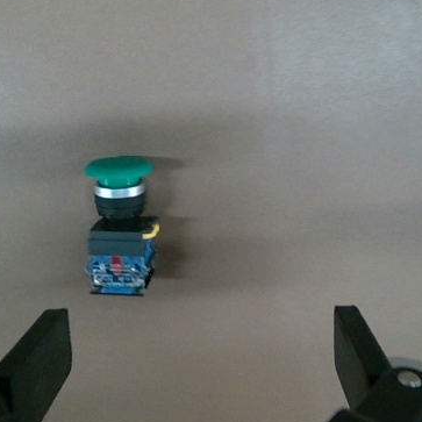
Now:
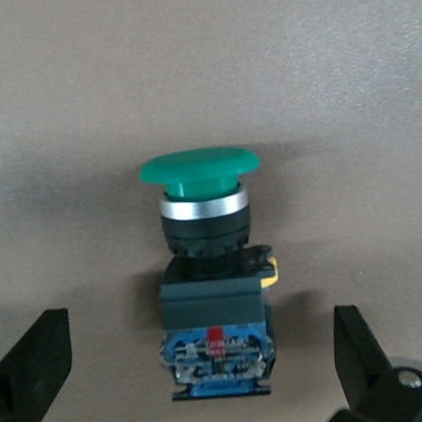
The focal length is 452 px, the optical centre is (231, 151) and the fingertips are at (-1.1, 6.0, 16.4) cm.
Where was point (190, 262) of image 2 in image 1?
[106, 220]
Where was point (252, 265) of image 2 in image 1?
[143, 226]
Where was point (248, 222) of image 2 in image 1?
[142, 201]
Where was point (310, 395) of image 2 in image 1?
[165, 300]
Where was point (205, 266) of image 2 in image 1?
[115, 223]
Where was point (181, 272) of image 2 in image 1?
[103, 225]
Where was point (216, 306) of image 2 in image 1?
[118, 245]
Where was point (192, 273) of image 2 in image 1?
[108, 226]
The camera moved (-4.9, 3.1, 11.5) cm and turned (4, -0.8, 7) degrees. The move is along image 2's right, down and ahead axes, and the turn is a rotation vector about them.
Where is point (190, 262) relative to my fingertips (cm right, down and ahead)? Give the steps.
Match in image 1: (106, 220)
Lens distortion: small
With the camera's turn undone = (106, 220) rotated by (-4, 0.8, -7) degrees = (122, 267)
Shift in x = 122 - 190 = -68 px
Pixels from centre = 122 - 231 = -109 px
Depth = (focal length × move right - pixels from centre × move ahead) / shift = (452 × (-4.9) - (-109) × 11.5) / (-68) = (-2214.8 - (-1253.5)) / (-68) = -961.3 / (-68) = 14.1 cm
Right of the camera = (x - centre x) × depth / focal length = (190 - 231) × 14.1 / 452 = -1.3 cm
Down from the camera = (y - centre y) × depth / focal length = (262 - 151) × 14.1 / 452 = 3.5 cm
From the fingertips = (right, down, depth) - fingertips = (-1.3, 3.5, 14.1) - (-1.1, 6.0, 16.4) = (-0.2, -2.5, -2.3) cm
If I closed now, would that point be between the fingertips? no
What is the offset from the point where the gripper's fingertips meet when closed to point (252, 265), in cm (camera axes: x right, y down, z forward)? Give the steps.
Match in image 1: (143, 226)
Lens distortion: small
With the camera's turn undone = (143, 226) rotated by (-4, 0.8, -7) degrees = (160, 269)
Shift in x = 160 - 252 = -92 px
Pixels from centre = 160 - 231 = -71 px
Depth = (focal length × move right - pixels from centre × move ahead) / shift = (452 × (-4.9) - (-71) × 11.5) / (-92) = (-2214.8 - (-816.5)) / (-92) = -1398.3 / (-92) = 15.2 cm
Right of the camera = (x - centre x) × depth / focal length = (252 - 231) × 15.2 / 452 = 0.7 cm
Down from the camera = (y - centre y) × depth / focal length = (265 - 151) × 15.2 / 452 = 3.8 cm
From the fingertips = (right, down, depth) - fingertips = (0.7, 3.8, 15.2) - (-1.1, 6.0, 16.4) = (1.8, -2.2, -1.2) cm
If I closed now, would that point be between the fingertips? no
